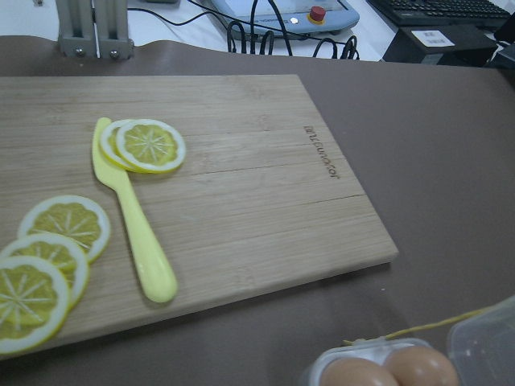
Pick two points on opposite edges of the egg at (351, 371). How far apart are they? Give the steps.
Physical size ≈ 3.9 cm
Opposite edges: (323, 371), (388, 371)
Size in pixels = 388 − 323 = 65 px
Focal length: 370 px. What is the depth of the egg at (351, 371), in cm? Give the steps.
Distance = focal length × physical size / size in pixels = 370 × 3.9 / 65 = 22.2 cm
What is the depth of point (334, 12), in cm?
75.3
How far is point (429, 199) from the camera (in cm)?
39.8
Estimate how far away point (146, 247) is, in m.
0.264
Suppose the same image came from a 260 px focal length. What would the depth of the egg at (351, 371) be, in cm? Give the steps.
Distance = focal length × physical size / size in pixels = 260 × 3.9 / 65 = 15.6 cm
